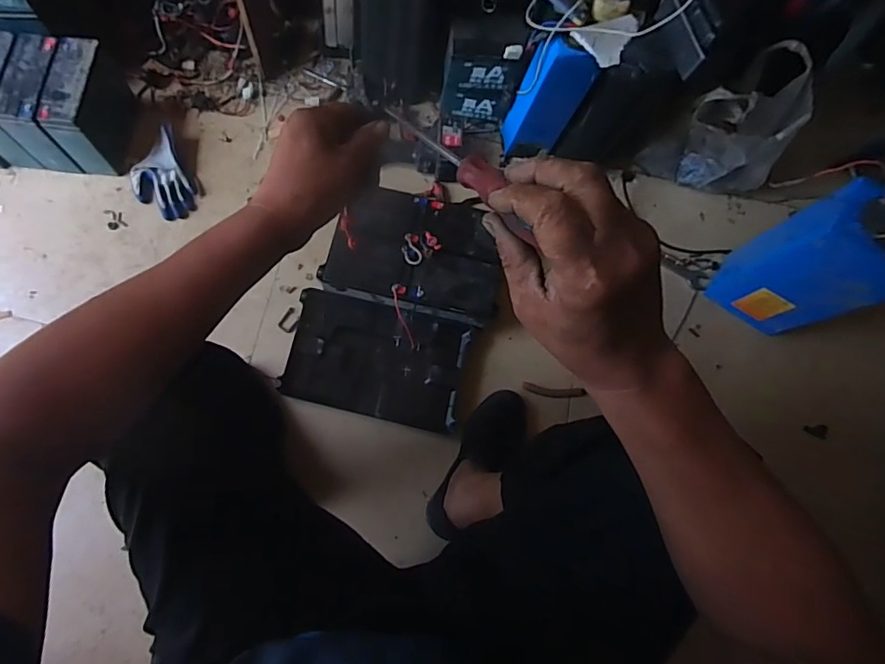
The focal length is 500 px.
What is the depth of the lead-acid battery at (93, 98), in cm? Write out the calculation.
Endpoints: (88, 39), (88, 174)
Actual size ≈ 26.5 cm
Size in the image = 174 - 39 = 135 px
Distance from the camera = focal length × actual size / size in the image = 500 × 26.5 / 135 = 98.1 cm
